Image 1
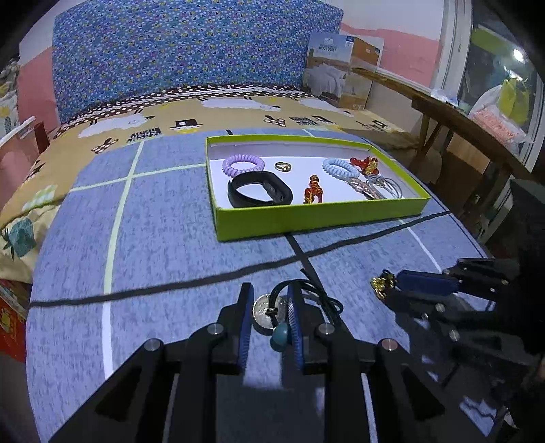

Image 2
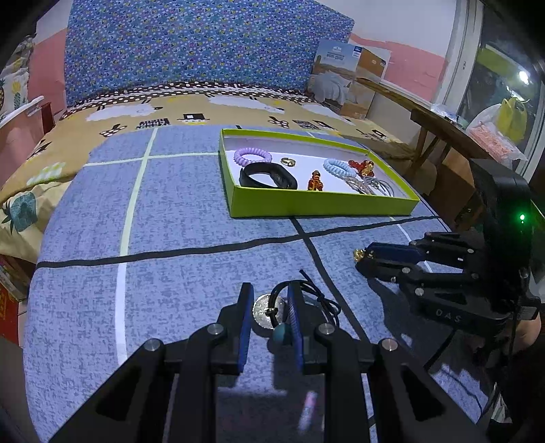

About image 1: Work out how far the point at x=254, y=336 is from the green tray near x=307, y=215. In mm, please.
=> 104 mm
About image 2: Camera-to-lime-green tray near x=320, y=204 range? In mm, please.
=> 205 mm
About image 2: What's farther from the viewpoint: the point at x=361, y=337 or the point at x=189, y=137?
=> the point at x=189, y=137
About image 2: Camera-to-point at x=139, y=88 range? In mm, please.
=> 818 mm
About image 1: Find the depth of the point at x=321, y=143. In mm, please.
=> 294 mm
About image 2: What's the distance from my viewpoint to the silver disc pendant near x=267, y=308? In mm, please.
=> 120 mm
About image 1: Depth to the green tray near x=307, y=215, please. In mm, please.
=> 173 mm
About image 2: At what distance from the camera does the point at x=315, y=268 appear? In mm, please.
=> 169 mm
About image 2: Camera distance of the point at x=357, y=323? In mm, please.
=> 139 mm
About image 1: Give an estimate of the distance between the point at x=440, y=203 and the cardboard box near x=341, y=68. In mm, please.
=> 1126 mm
